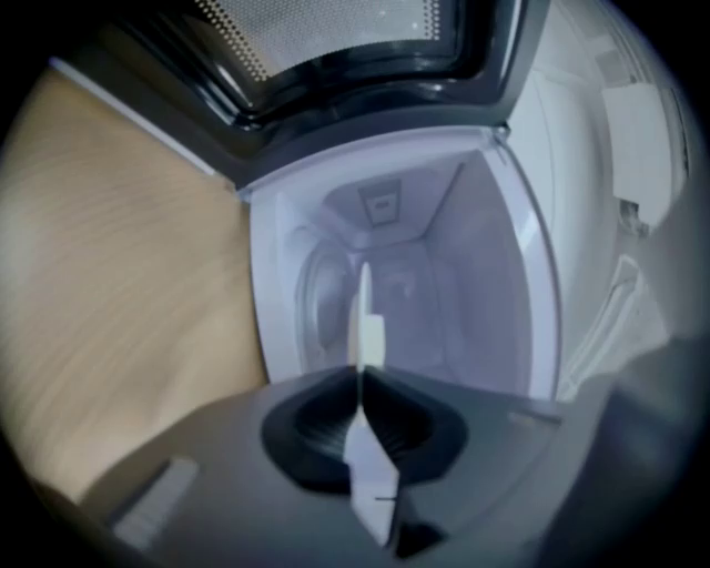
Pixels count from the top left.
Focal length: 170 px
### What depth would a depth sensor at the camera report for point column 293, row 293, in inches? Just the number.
5.1

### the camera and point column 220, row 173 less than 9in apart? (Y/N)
Y.

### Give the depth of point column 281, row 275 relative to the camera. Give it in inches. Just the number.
4.8

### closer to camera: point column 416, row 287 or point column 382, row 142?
point column 382, row 142

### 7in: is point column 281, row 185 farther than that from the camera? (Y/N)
N.

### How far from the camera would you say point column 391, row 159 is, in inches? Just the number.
4.4

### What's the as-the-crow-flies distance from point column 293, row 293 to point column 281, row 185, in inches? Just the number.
3.7

